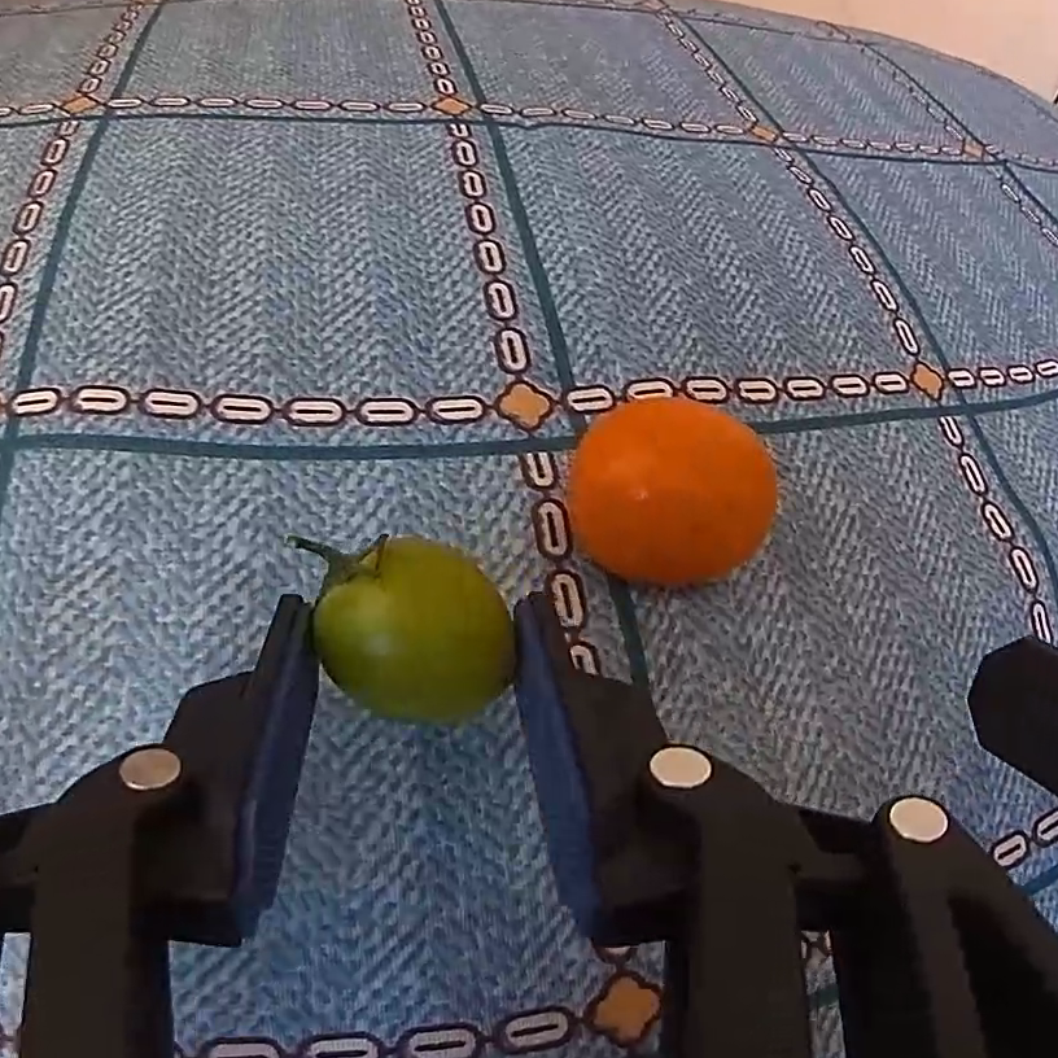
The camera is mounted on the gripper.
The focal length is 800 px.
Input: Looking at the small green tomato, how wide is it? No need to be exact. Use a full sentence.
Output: From the image, the width of the small green tomato is estimated at 29 mm.
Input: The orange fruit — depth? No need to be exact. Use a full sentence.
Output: The estimated depth of the orange fruit from the camera is 138 mm.
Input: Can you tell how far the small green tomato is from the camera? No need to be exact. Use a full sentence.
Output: The small green tomato is at a depth of 109 mm.
